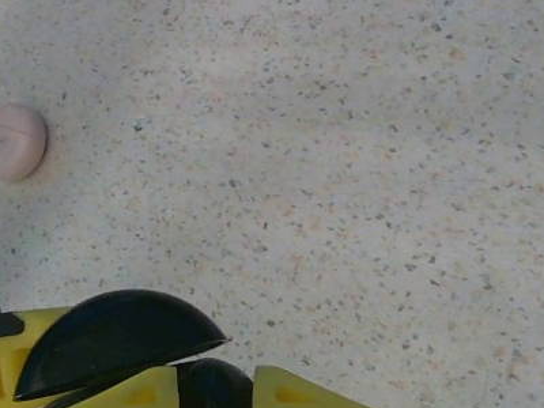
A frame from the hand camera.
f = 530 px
Question: From where this photo was taken, how far away is point (480, 299)? Report lengths in centimeters. Roughly is fine.
Answer: About 24 cm.

Question: From where this photo was taken, how far away is point (450, 392)? Report lengths in centimeters. Roughly is fine.
Answer: About 23 cm.

Question: From where this photo was taken, how far away is point (6, 199)? Report lengths in centimeters. Roughly is fine.
Answer: About 33 cm.

Question: From where this photo was taken, how far away is point (427, 244)? Report lengths in centimeters. Roughly is fine.
Answer: About 25 cm.

Question: From where this photo was taken, how far away is point (378, 215)? Report lengths in centimeters. Roughly is fine.
Answer: About 26 cm.

Question: From where this photo was taken, how far away is point (161, 350)? Report lengths in centimeters. Roughly is fine.
Answer: About 11 cm.

Question: What's the range from the camera to point (342, 248)? Report lengths in centimeters. Roughly is fine.
Answer: About 26 cm.

